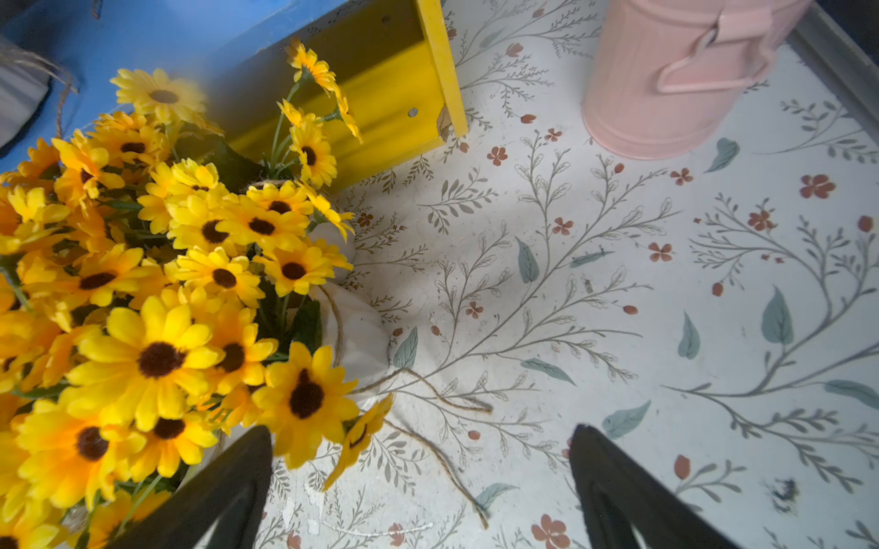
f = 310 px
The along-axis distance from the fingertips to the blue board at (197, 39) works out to 15.5 cm.
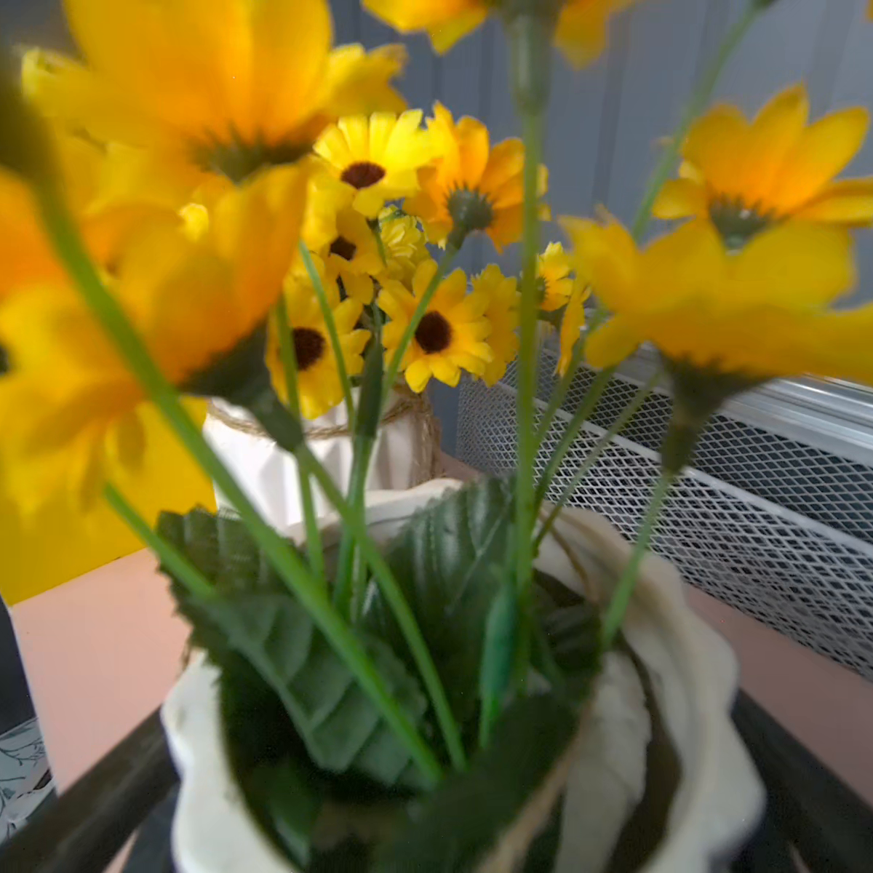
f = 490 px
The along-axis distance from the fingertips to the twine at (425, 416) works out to 11.0 cm.
